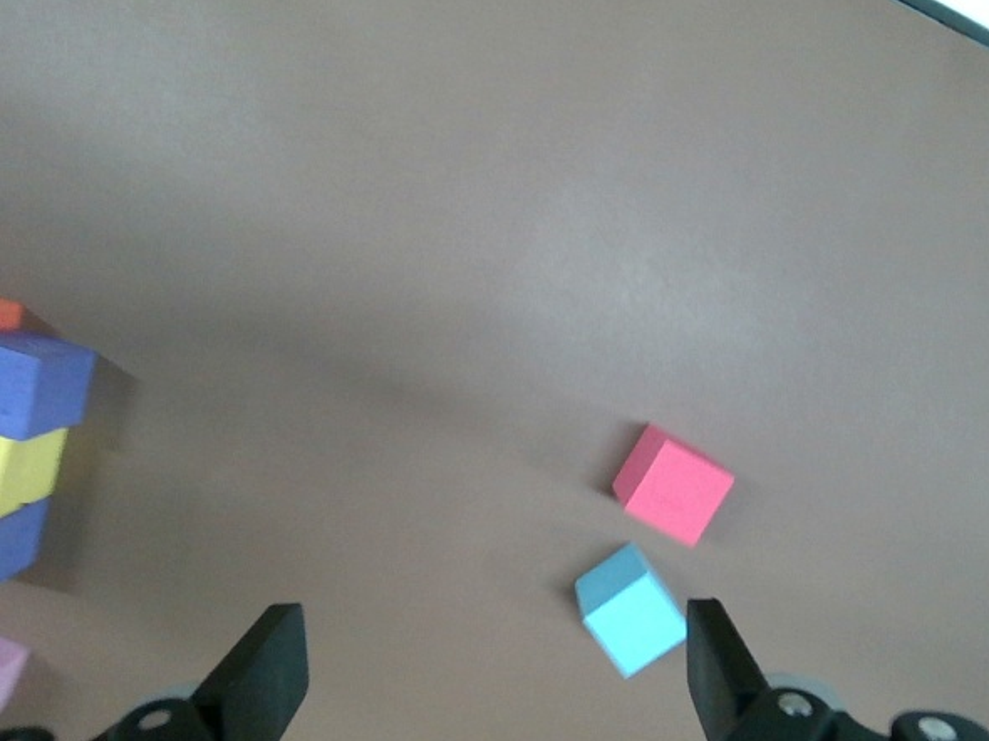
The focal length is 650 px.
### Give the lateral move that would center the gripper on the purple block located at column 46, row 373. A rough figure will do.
13 inches to the left

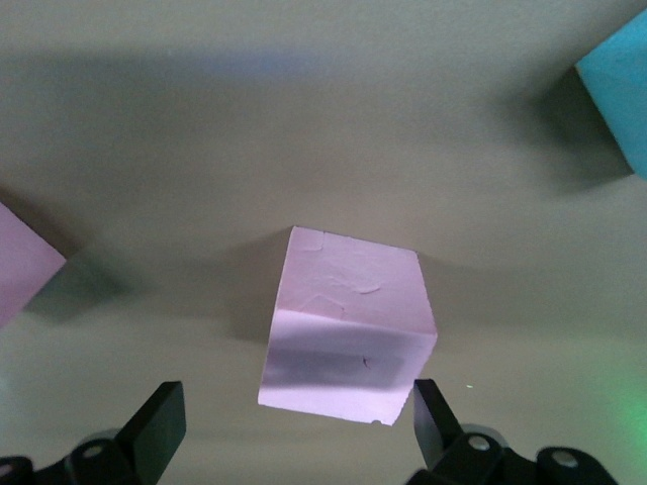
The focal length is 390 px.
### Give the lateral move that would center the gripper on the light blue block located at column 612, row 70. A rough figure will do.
4 inches to the right

